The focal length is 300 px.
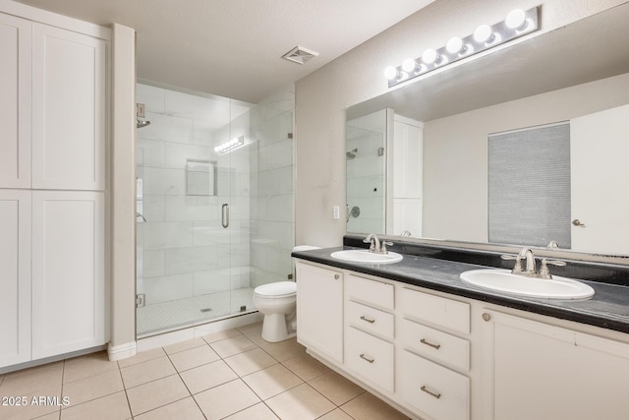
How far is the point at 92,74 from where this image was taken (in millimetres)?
2164

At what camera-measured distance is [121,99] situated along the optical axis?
2201 mm

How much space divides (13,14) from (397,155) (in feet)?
8.64

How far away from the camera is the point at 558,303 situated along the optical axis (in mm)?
1032

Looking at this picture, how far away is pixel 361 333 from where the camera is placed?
5.63 ft

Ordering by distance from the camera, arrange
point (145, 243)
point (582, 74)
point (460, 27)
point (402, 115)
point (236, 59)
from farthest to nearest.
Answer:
point (145, 243) → point (236, 59) → point (402, 115) → point (460, 27) → point (582, 74)

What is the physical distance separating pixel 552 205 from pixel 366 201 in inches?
47.5

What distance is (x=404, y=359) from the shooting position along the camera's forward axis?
4.88ft

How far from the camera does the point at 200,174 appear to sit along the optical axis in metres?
3.40

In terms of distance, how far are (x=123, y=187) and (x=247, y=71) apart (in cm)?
150

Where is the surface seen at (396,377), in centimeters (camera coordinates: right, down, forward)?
(42, 85, 153)

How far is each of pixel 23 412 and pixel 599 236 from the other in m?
3.05

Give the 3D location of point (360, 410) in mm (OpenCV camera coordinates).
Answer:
(253, 1111, 1675)

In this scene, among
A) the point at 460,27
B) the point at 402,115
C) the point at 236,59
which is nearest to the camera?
the point at 460,27

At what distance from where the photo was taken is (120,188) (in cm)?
221

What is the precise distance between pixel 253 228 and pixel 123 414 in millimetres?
2251

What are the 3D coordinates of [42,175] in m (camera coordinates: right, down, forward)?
(-1.81, -0.23, 2.02)

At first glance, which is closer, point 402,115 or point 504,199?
point 504,199

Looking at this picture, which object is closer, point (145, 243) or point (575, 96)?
point (575, 96)

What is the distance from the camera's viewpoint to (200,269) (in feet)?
11.3

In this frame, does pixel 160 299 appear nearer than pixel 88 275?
No

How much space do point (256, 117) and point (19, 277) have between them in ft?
8.32

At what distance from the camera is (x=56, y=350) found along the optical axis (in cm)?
207
